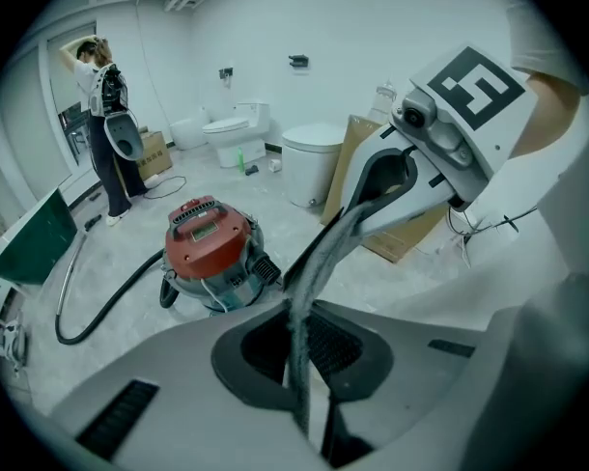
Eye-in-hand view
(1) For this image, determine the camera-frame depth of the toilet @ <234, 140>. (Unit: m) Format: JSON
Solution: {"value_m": 1.21}
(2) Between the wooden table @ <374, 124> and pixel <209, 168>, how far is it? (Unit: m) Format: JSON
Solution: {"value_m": null}
